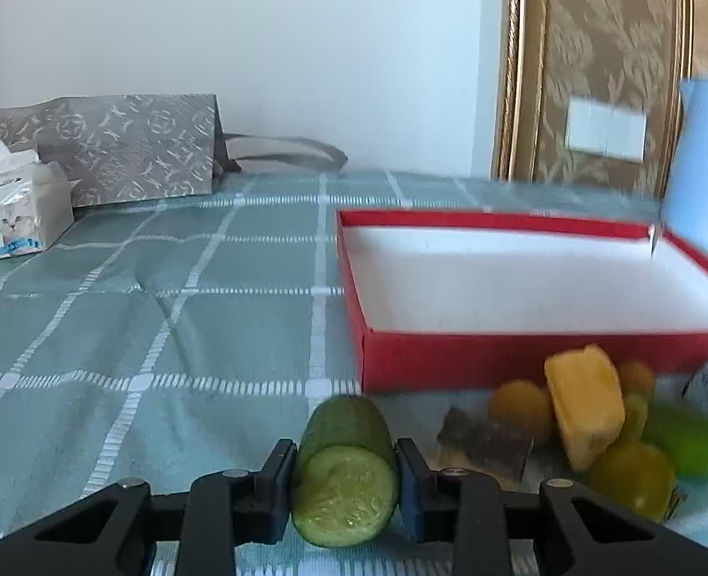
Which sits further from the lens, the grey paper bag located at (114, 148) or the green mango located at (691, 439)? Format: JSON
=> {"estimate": "grey paper bag"}
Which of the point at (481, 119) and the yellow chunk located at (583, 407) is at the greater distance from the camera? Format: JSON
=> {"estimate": "point at (481, 119)"}
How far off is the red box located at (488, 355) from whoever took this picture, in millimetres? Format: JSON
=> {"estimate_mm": 213}
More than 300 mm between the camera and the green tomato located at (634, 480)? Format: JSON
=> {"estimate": false}
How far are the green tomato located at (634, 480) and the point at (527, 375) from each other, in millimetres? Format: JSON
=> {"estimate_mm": 88}
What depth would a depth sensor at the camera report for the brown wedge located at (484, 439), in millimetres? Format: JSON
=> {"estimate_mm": 153}
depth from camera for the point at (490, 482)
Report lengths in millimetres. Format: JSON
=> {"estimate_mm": 94}
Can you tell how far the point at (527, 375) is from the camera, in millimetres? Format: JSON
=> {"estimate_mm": 222}
